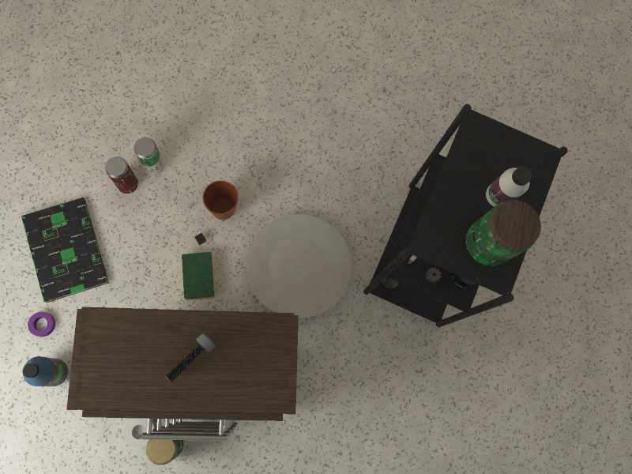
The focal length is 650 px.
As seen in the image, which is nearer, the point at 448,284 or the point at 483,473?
the point at 448,284

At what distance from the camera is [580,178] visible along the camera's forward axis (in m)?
1.75

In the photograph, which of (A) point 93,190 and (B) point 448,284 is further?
(A) point 93,190

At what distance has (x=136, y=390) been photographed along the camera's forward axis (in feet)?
3.42

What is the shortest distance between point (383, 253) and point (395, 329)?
19.4cm

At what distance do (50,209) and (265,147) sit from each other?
0.56m

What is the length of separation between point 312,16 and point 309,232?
24.26 inches

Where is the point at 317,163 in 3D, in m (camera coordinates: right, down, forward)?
(0.005, -0.191, 1.699)

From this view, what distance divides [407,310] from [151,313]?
0.75 m

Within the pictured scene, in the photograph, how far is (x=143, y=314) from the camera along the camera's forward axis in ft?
3.51

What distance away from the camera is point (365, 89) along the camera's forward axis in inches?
69.19

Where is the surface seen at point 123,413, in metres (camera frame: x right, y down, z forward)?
(-0.309, 0.284, 1.048)

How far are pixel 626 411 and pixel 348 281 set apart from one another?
2.490ft

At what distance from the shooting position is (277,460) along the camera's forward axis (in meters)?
1.52

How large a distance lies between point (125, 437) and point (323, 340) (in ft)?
1.67

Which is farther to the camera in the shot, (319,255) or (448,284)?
(319,255)

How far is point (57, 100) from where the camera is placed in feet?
5.53

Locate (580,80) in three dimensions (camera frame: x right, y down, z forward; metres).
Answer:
(0.735, -0.436, 1.813)

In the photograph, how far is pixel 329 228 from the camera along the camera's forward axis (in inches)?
64.60

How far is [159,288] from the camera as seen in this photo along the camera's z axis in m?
1.59

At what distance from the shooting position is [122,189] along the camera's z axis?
5.253 feet
